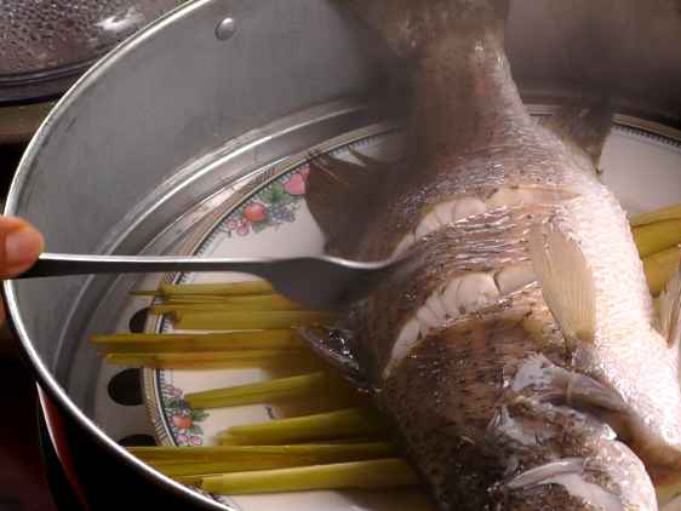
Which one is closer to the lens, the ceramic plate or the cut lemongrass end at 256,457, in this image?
the cut lemongrass end
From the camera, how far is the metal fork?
56.1 centimetres
